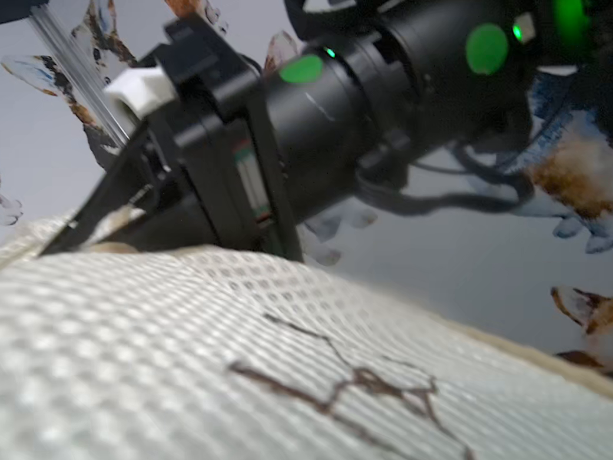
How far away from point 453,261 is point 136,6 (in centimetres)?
64.2

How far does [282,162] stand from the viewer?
150 millimetres

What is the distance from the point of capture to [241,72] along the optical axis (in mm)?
119

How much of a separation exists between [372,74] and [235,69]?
0.193 ft

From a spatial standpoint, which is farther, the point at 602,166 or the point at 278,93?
the point at 602,166

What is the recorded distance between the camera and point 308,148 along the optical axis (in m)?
0.15

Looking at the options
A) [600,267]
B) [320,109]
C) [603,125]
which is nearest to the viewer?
[320,109]

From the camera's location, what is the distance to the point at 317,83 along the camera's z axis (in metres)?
0.15

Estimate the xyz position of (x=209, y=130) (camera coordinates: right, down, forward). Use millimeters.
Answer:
(-29, -28, 118)

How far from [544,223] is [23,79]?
34.10 inches

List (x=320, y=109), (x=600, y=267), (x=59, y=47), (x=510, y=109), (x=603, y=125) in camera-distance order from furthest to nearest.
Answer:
(x=59, y=47)
(x=600, y=267)
(x=603, y=125)
(x=510, y=109)
(x=320, y=109)

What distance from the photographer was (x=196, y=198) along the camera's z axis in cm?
12.9

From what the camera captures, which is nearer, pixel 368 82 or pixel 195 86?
pixel 195 86

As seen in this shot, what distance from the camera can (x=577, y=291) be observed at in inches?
23.52

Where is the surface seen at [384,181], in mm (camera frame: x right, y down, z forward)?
(29, -17, 167)

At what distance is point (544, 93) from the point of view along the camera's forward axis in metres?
0.52

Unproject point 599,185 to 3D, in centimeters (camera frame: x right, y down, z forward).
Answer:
(32.7, -4.4, 53.6)

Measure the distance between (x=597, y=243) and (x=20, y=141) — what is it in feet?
2.84

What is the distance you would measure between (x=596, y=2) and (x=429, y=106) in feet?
0.19

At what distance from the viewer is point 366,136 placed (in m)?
0.16

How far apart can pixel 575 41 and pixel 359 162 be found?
9.0 cm

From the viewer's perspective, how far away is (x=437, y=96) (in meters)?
0.17

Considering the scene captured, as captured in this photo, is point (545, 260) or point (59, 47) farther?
point (59, 47)
